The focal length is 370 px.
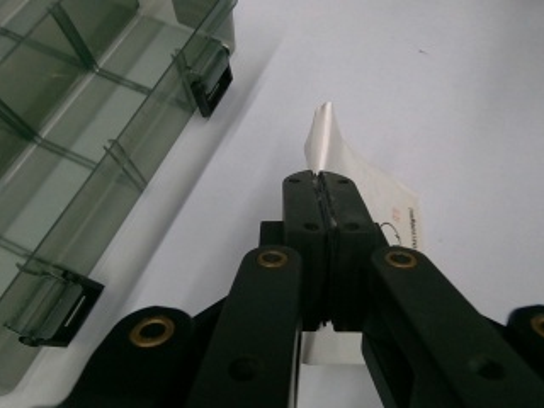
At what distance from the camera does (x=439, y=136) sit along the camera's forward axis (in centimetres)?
19.0

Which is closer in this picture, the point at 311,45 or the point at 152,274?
the point at 152,274

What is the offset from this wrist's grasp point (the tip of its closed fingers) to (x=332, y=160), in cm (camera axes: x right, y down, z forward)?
(0.6, -1.8, 2.2)

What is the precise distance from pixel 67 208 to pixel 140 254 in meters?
0.043

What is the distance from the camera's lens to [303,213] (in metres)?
0.094

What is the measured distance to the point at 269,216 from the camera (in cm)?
17.3

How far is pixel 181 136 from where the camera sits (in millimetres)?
189

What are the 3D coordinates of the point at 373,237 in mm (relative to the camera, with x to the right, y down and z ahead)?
(23, 8, 83)

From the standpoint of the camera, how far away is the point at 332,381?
147mm

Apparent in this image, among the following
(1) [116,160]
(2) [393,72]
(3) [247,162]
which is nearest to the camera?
(1) [116,160]

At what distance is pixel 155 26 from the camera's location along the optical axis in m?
0.214

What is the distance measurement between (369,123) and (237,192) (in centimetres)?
7.9

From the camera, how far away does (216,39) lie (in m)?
0.168

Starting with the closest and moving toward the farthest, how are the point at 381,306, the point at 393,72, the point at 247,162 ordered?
1. the point at 381,306
2. the point at 247,162
3. the point at 393,72

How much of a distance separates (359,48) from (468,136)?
0.259ft

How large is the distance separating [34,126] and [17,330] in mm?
104

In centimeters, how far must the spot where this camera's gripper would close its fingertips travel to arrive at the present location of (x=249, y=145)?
8.7

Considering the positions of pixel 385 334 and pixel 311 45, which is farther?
pixel 311 45

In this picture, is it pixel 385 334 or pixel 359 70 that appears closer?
pixel 385 334

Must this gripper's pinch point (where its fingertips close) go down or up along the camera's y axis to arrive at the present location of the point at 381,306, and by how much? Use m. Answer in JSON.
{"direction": "down", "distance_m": 0.017}

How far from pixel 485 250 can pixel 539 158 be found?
64mm

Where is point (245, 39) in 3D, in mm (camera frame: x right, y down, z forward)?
(-15, -94, 212)

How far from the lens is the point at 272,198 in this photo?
0.176 meters

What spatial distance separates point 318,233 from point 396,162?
0.116m

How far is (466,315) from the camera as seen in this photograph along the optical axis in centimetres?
5.8

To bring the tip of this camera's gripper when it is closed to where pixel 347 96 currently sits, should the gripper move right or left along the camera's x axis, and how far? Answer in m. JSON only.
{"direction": "right", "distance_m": 0.025}

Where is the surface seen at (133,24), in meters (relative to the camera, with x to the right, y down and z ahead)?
(-0.079, -0.102, 0.214)
